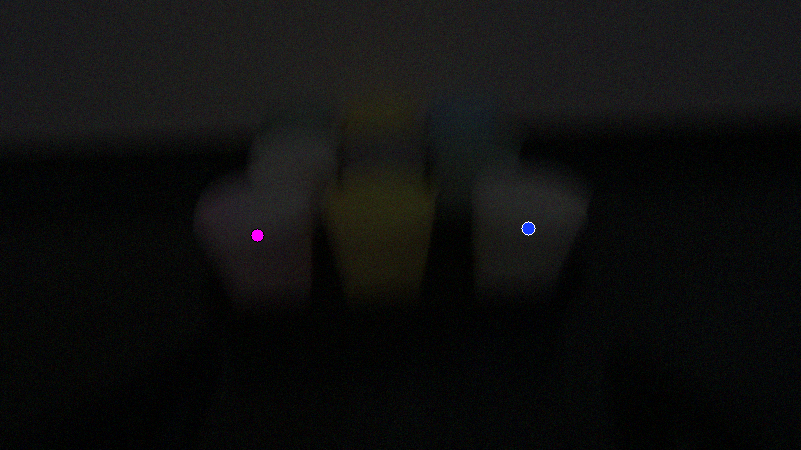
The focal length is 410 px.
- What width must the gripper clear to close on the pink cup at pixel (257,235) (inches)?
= 2.6
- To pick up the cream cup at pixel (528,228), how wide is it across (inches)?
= 2.6
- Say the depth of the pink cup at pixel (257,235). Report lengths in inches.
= 9.4
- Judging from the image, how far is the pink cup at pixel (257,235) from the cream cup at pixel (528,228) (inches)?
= 6.4
